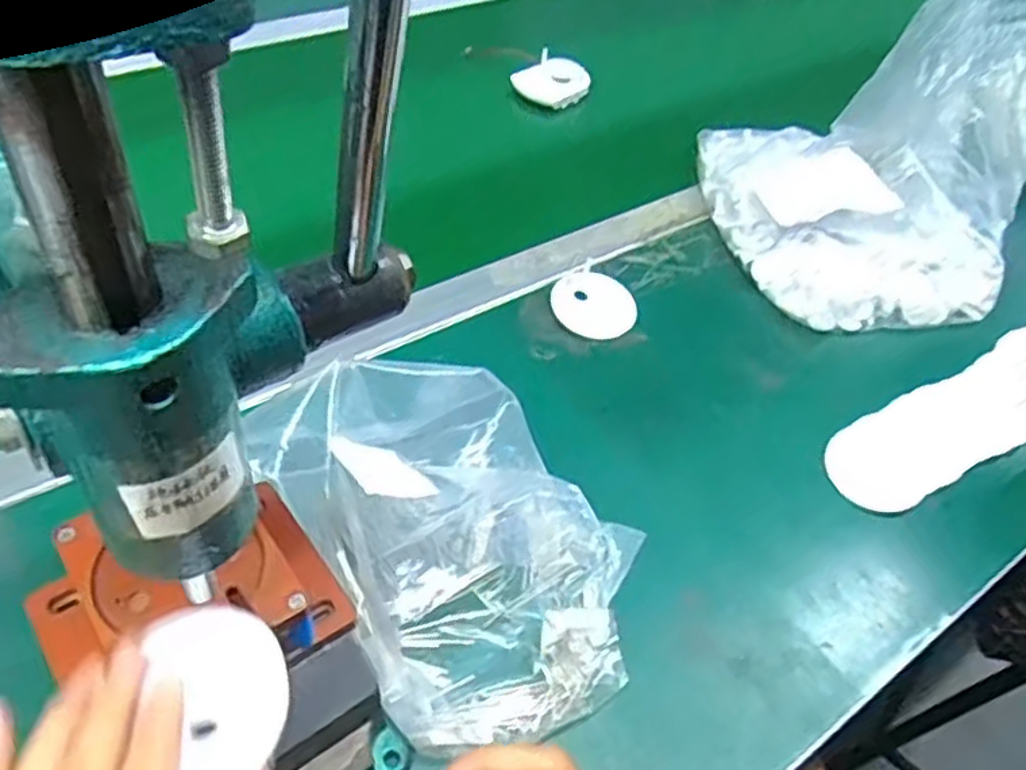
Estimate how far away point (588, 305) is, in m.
0.605
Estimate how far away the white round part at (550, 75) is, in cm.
82.5
